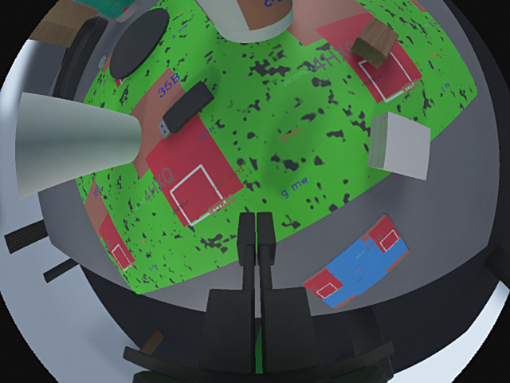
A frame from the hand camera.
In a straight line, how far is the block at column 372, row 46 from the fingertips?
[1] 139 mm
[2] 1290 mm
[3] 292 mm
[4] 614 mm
1
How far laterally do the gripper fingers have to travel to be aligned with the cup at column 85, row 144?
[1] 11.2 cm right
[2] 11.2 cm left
2
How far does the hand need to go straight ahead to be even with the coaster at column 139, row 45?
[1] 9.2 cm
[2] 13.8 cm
1
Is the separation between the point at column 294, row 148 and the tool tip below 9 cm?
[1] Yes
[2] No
1
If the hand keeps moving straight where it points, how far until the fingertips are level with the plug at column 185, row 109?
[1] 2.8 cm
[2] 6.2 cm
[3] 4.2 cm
3
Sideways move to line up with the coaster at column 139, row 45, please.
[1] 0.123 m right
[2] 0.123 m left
2
